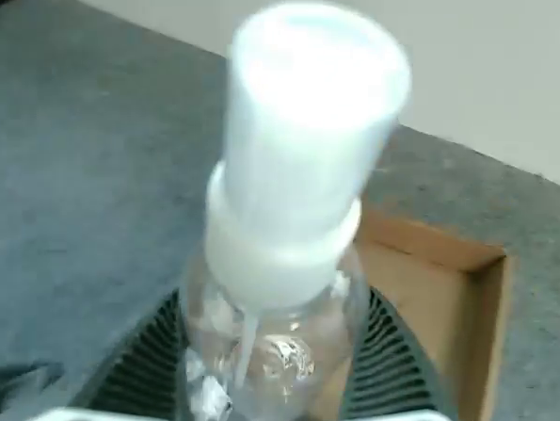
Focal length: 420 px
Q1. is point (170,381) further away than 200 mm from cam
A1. No.

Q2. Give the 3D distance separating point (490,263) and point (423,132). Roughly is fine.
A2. 165 mm.

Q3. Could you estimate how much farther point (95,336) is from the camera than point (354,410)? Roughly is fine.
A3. 233 mm.

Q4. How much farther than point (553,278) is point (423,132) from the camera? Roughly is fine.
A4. 92 mm.

